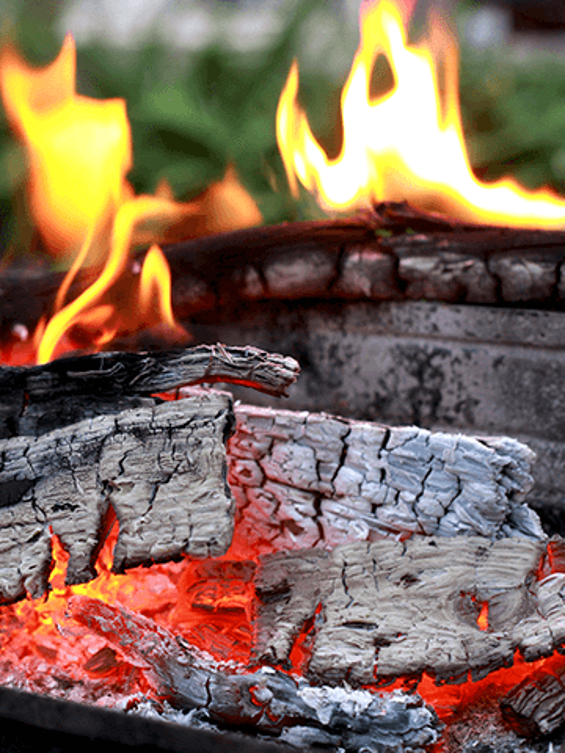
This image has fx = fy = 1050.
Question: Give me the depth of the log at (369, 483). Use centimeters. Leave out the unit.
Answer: 56.6

